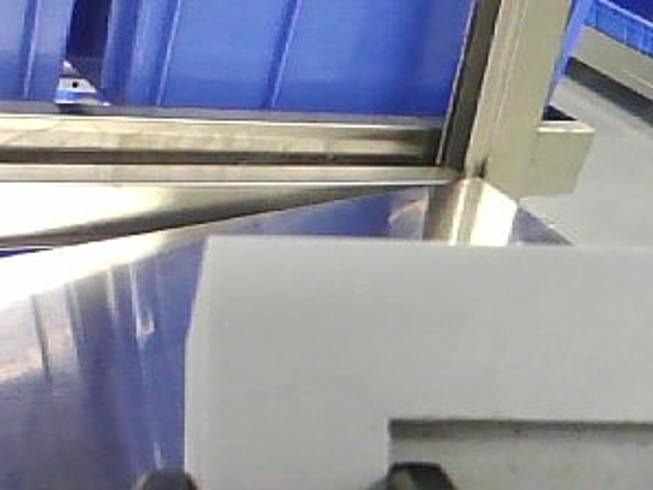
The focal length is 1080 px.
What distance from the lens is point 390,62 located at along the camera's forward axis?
91.1 cm

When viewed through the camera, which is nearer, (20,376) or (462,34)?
(20,376)

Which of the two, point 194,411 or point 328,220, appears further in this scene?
point 328,220

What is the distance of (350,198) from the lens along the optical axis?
822mm

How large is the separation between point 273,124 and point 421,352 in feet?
2.297

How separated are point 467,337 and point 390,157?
765 mm

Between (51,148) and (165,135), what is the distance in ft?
0.275

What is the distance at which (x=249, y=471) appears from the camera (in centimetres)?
11.9

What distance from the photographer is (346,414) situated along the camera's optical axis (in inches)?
4.81

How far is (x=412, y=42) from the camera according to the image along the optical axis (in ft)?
2.990

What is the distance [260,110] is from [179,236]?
17.4 centimetres

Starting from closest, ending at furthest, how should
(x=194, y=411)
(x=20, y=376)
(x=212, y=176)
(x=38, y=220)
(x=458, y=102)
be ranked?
(x=194, y=411)
(x=20, y=376)
(x=38, y=220)
(x=212, y=176)
(x=458, y=102)

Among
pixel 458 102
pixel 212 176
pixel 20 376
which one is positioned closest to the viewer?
pixel 20 376

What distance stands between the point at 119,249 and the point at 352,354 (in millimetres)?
594

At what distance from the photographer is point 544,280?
0.130m

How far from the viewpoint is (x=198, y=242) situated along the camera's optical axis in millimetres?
725

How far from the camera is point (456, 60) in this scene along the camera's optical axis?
3.078 feet

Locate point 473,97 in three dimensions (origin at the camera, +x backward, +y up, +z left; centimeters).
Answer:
(-86.1, 11.5, -11.5)

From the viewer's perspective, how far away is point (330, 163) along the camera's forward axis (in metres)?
0.859

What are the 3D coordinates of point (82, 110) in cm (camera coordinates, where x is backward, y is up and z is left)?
(-73.9, 9.1, 16.7)

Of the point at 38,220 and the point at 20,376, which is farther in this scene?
the point at 38,220

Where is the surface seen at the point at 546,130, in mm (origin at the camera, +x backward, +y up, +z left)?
(-993, 103, -198)

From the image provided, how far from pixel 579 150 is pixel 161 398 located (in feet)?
1.883
